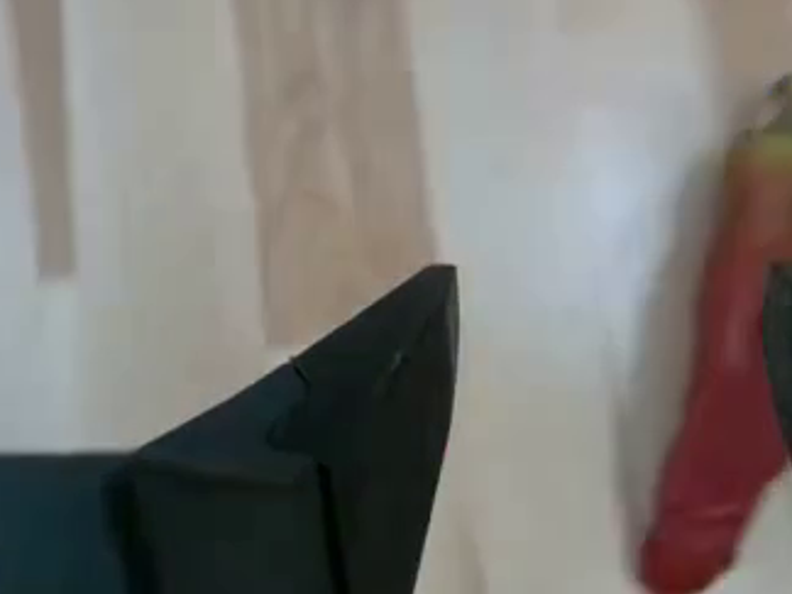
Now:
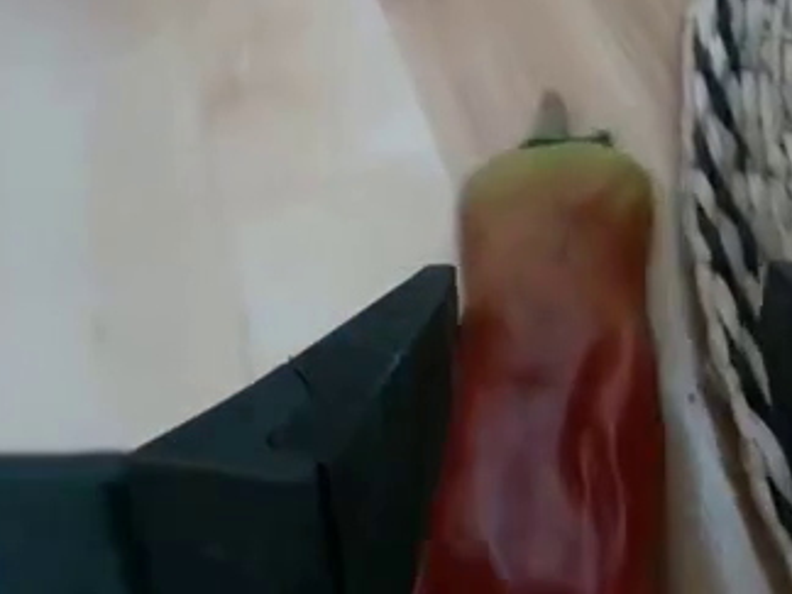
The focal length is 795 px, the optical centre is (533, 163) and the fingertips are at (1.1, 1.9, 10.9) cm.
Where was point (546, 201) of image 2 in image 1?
[787, 182]
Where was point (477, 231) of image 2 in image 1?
[743, 189]
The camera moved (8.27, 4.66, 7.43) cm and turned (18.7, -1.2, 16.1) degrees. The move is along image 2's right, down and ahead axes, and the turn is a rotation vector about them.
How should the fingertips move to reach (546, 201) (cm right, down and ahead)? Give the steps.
Same point in image 1: (787, 182)
Lens distortion: small
Without the rotation = (787, 182) rotated by (-18.7, 1.2, -16.1) degrees = (851, 370)
Shift in x = 851 - 546 = 305 px
Pixels from centre = 851 - 533 = 318 px
Depth = (focal length * move right - pixels from centre * move ahead) / shift = (795 * 8.27 - 318 * 7.43) / 305 = (6574.65 - 2362.74) / 305 = 4211.91 / 305 = 13.8 cm
Right of the camera = (x - centre x) * depth / focal length = (546 - 533) * 13.8 / 795 = 0.2 cm
Down from the camera = (y - centre y) * depth / focal length = (201 - 163) * 13.8 / 795 = 0.7 cm
Offset = (right, down, depth) - fingertips = (0.2, 0.7, 13.8) - (1.1, 1.9, 10.9) = (-0.9, -1.2, 2.9) cm
Between the fingers? no
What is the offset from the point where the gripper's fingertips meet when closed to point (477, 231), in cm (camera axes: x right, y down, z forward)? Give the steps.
Same point in image 1: (743, 189)
Lens distortion: small
Without the rotation = (743, 189) rotated by (-18.7, 1.2, -16.1) degrees = (809, 391)
Shift in x = 809 - 477 = 332 px
Pixels from centre = 809 - 533 = 276 px
Depth = (focal length * move right - pixels from centre * move ahead) / shift = (795 * 8.27 - 276 * 7.43) / 332 = (6574.65 - 2050.68) / 332 = 4523.97 / 332 = 13.6 cm
Right of the camera = (x - centre x) * depth / focal length = (477 - 533) * 13.6 / 795 = -1.0 cm
Down from the camera = (y - centre y) * depth / focal length = (231 - 163) * 13.6 / 795 = 1.2 cm
Offset = (right, down, depth) - fingertips = (-1.0, 1.2, 13.6) - (1.1, 1.9, 10.9) = (-2.1, -0.7, 2.7) cm
Between the fingers? no
